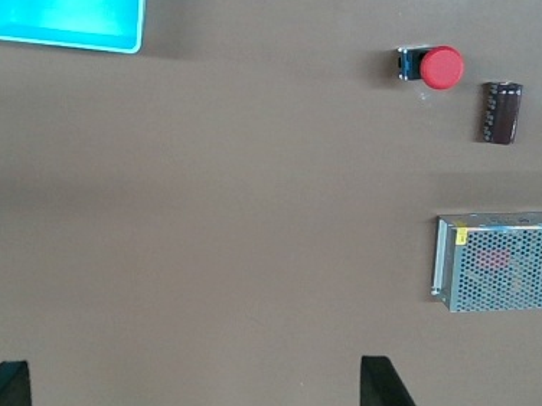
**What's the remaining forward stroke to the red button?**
~0.349 metres

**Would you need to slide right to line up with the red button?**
Yep

